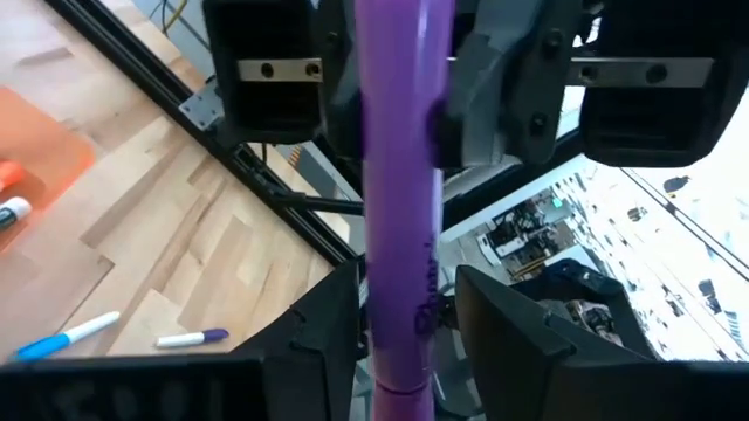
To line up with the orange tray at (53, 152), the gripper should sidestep left.
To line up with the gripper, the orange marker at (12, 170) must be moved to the right in this image.
